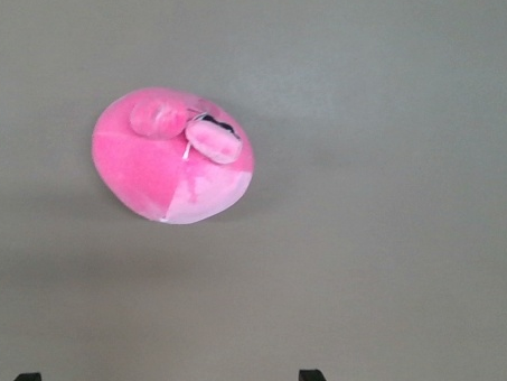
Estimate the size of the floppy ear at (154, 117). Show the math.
Real size ≈ 6.0 cm
Edge pixels: (130, 117), (188, 117)
Size in the image = 188 - 130 = 58 px
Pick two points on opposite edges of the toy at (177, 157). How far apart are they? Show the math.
Real size ≈ 18.3 cm
Edge pixels: (93, 141), (252, 172)
Size in the image = sqrt((252 - 93)^2 + (172 - 141)^2) = 162 px
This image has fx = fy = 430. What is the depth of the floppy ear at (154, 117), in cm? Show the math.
Distance = focal length * real size / size in the image = 430 * 6.0 / 58 = 44.5 cm
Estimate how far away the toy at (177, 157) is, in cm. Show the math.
Distance = focal length * real size / size in the image = 430 * 18.3 / 162 = 48.6 cm
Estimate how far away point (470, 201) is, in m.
0.579
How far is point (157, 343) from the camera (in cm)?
63.2
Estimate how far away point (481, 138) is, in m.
0.562
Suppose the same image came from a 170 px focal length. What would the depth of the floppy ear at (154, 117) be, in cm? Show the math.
Distance = focal length * real size / size in the image = 170 * 6.0 / 58 = 17.6 cm
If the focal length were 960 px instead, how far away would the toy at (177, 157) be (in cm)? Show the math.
Distance = focal length * real size / size in the image = 960 * 18.3 / 162 = 108.4 cm
